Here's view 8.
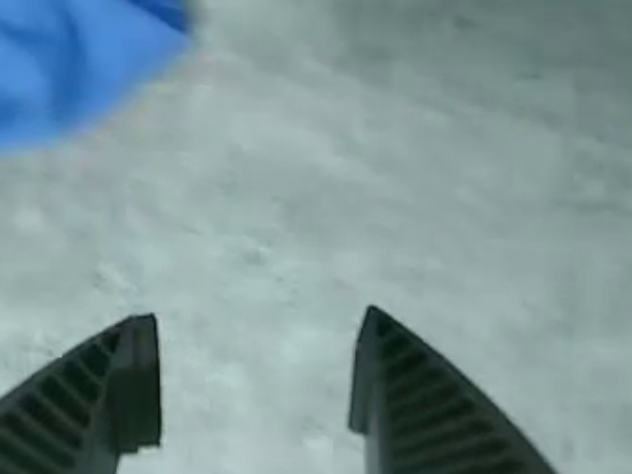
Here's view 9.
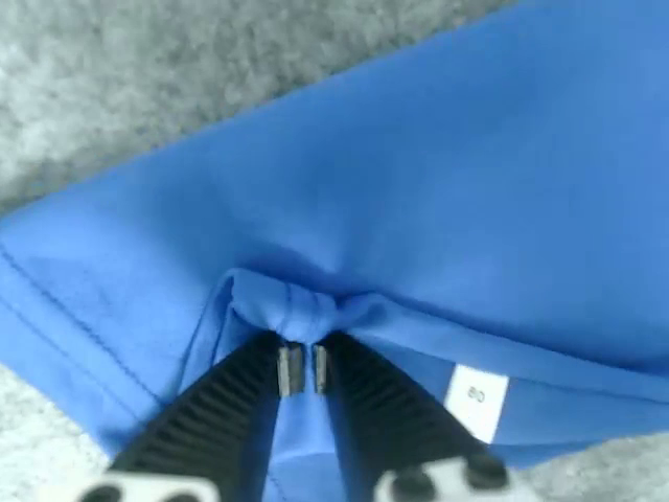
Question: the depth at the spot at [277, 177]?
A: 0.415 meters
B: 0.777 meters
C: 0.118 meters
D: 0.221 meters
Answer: C

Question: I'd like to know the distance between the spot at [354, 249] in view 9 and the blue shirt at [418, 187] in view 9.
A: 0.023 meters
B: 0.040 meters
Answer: A

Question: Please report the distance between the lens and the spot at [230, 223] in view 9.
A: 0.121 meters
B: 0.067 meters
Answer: A

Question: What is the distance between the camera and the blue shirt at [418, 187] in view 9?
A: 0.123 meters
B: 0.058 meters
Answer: A

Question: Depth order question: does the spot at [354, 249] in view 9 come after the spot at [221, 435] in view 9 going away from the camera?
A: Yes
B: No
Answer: A

